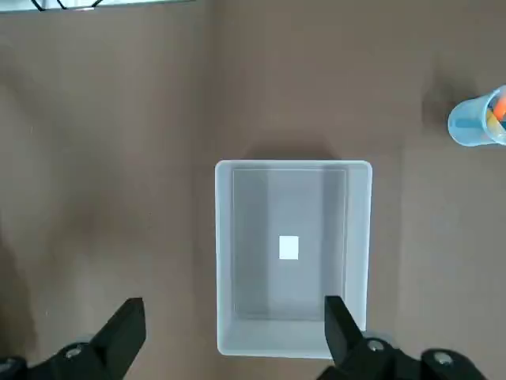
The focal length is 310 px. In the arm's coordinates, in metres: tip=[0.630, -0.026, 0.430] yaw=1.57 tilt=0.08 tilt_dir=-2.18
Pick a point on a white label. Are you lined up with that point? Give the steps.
White label: pixel (288, 247)
Spot straight below the gripper: (264, 204)
Gap right in the image ≈ 0.045 m
Gap up in the image ≈ -0.082 m
Image right, in the arm's axes = (cos(yaw), sin(yaw)) = (cos(1.57), sin(1.57)) = (0.001, 1.000)
Image up, in the arm's axes = (-sin(yaw), cos(yaw)) = (-1.000, 0.001)
Move = gap right × image right + gap up × image up = 0.045 × (0.001, 1.000) + (-0.082) × (-1.000, 0.001) = (0.082, 0.045) m
New position = tip + move = (0.630, -0.026) + (0.082, 0.045) = (0.712, 0.019) m
Length of the move = √(0.082² + 0.045²) = 0.094 m
Lined up (within 0.02 m)? 0.094 ≥ 0.02, so no
